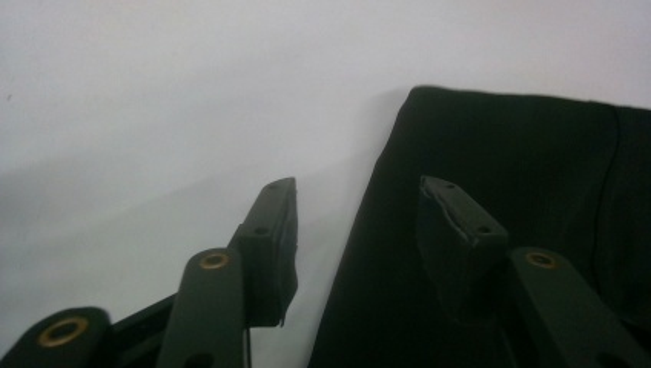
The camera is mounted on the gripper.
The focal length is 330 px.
Prompt: So how far away from us is the black garment at x=498, y=154 in this picture?
(A) 9.2 inches (B) 13.0 inches (C) 6.5 inches
Response: C

Prompt: So how far away from us is the spot at pixel x=469, y=350 in this picture?
(A) 4.0 inches (B) 2.7 inches (C) 1.8 inches
Response: A

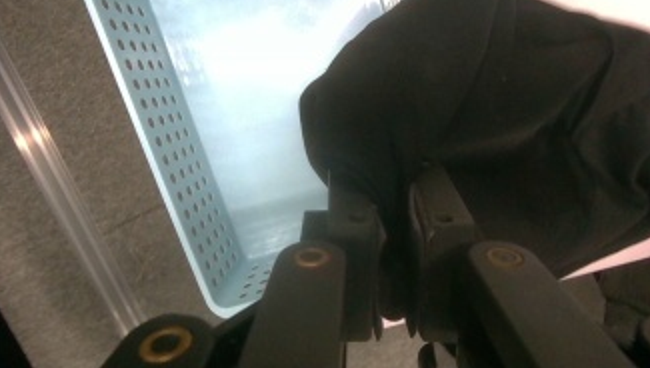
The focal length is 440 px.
Prompt: So how far away from us is the spot at pixel x=303, y=283 in this picture?
(A) 4.4 inches (B) 2.7 inches
Response: B

Prompt: So how far away from us is the spot at pixel x=227, y=189 in this picture?
(A) 5.0 inches (B) 28.7 inches (C) 8.9 inches (D) 16.0 inches
Response: D

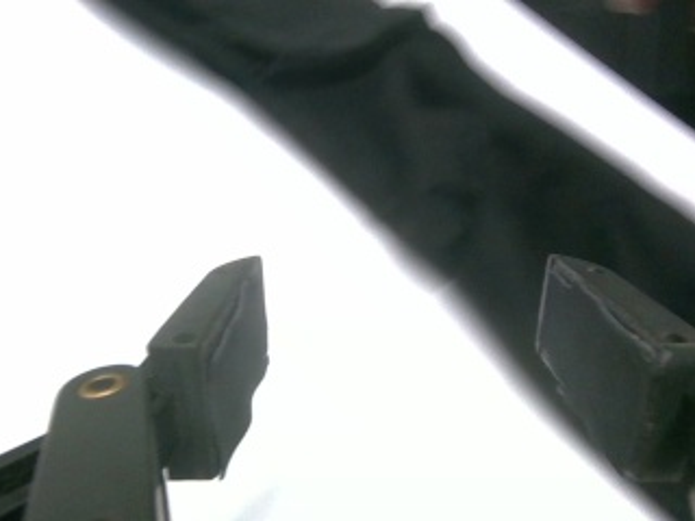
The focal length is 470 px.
Prompt: So how far away from us is the spot at pixel x=42, y=352 in this picture?
(A) 25.2 inches (B) 12.2 inches (C) 52.2 inches (D) 5.9 inches
Response: D

Prompt: So how far away from us is the garment at x=461, y=185 in this picture?
(A) 6.7 inches (B) 10.0 inches
Response: B

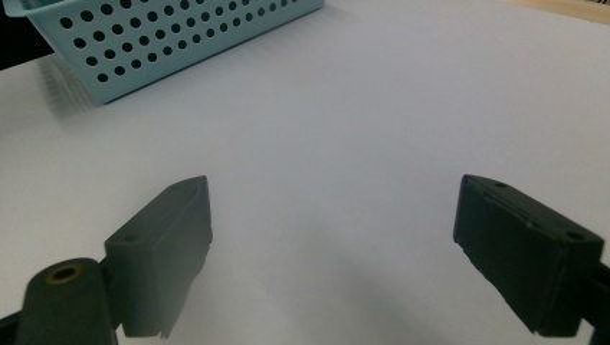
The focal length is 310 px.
Prompt: So how far away from us is the basket at x=166, y=36 in this picture?
(A) 50.1 inches (B) 10.9 inches (C) 107.5 inches (D) 23.4 inches
Response: B

Prompt: So how far away from us is the spot at pixel x=540, y=230 in this picture?
(A) 1.7 inches (B) 4.1 inches (C) 6.5 inches (D) 2.6 inches
Response: D

